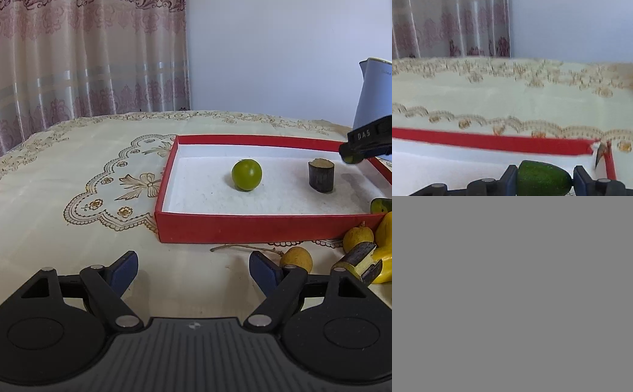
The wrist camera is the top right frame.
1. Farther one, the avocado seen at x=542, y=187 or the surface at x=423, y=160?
The surface at x=423, y=160.
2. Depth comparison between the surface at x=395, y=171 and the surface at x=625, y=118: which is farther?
The surface at x=625, y=118.
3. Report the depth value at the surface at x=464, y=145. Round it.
24 centimeters.
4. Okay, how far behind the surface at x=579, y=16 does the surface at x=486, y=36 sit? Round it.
25 centimeters.
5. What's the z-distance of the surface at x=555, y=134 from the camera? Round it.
28 centimeters.
